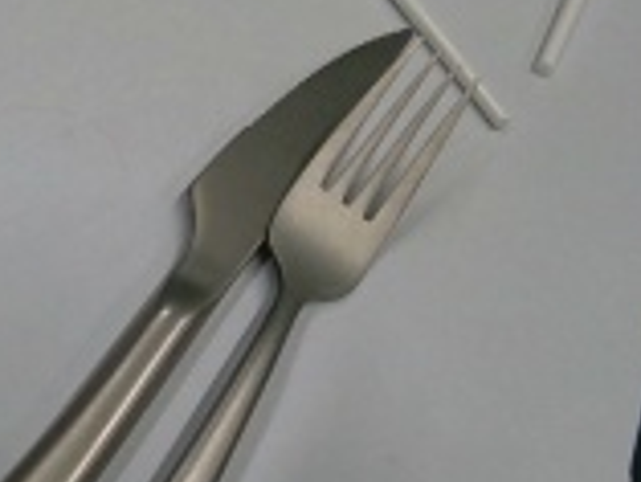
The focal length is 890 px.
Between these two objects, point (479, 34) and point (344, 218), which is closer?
point (344, 218)

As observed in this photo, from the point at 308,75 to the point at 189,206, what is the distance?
0.06 m

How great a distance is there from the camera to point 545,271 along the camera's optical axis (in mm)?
216

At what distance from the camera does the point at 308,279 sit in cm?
18.8

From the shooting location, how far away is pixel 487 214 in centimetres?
22.3

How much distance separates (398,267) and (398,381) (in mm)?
30

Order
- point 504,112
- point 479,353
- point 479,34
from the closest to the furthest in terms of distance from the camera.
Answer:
point 479,353, point 504,112, point 479,34

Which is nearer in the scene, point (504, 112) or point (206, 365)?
point (206, 365)

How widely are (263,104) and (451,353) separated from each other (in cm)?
8.0

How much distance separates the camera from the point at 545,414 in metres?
0.19

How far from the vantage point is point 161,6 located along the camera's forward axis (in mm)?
244

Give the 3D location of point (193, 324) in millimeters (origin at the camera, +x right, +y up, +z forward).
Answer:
(-25, -16, 174)

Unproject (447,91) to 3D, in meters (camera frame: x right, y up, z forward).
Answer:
(0.032, 0.040, 0.252)

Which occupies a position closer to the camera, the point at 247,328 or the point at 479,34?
the point at 247,328

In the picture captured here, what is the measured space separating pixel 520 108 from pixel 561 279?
0.06 meters

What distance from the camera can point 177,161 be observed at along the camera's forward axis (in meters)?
0.21

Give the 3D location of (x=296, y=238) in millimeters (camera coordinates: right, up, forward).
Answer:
(-6, 0, 193)

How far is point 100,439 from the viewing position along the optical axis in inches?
6.02

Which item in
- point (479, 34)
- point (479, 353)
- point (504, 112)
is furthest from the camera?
point (479, 34)

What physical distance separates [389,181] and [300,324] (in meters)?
0.05

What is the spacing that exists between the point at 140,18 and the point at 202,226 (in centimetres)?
8.0

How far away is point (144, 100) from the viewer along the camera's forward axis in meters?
0.22

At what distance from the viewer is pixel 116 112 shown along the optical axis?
0.21 m
